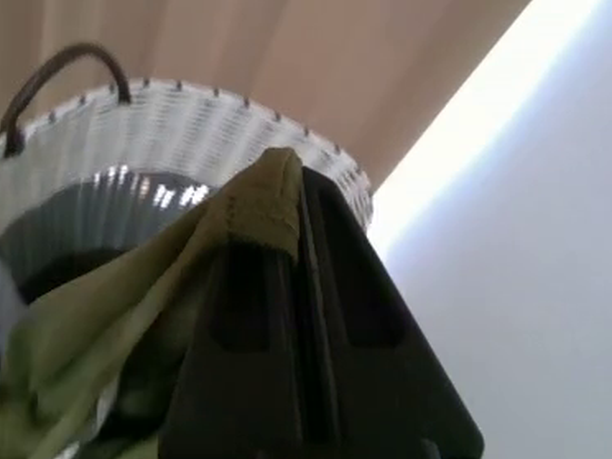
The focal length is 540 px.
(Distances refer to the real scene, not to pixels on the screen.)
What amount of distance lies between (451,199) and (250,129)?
1.135 feet

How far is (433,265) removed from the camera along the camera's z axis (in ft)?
2.724

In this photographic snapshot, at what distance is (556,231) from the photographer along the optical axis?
64.8 cm

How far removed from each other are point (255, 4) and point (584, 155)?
524 mm

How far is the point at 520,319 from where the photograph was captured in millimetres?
682

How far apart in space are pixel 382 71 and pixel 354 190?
0.392 m

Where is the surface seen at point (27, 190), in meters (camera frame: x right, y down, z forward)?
(-0.274, -0.038, 0.496)

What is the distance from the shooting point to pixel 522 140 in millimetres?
702

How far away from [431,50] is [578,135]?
29.0 cm

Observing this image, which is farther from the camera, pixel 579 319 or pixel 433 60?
pixel 433 60

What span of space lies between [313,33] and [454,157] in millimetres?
318

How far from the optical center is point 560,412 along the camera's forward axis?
2.032ft

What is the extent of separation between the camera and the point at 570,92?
64.3cm

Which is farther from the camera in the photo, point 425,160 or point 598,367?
point 425,160

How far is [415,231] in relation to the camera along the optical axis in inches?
34.23

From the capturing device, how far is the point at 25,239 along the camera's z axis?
20.84 inches

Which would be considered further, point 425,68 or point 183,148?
point 425,68

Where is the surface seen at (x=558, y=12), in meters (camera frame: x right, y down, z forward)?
(0.303, -0.263, 0.665)

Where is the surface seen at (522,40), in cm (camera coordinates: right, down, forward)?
(27.9, -24.7, 71.3)

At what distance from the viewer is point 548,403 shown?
0.632 meters

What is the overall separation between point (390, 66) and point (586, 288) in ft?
1.562
